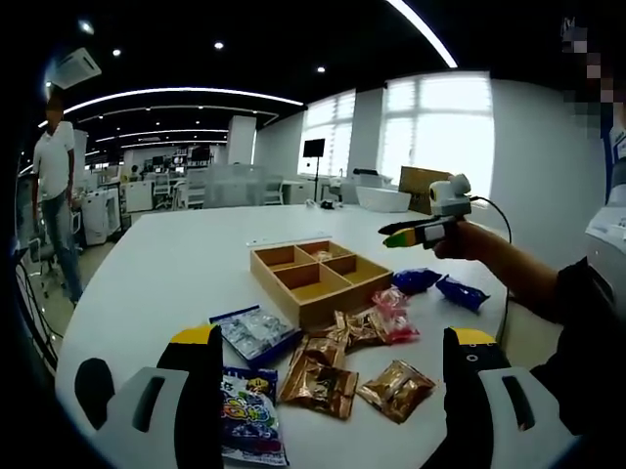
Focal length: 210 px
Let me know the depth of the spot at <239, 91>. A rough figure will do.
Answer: Roughly 3.0m.
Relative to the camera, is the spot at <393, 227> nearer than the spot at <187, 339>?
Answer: No.
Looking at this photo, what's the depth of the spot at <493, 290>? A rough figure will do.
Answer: Roughly 0.4m.
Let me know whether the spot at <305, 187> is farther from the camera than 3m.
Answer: Yes.
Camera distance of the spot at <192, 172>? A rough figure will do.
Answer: Roughly 2.5m.
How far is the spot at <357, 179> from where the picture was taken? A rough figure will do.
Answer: Roughly 2.7m.
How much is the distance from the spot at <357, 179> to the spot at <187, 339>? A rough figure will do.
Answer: Roughly 2.8m.
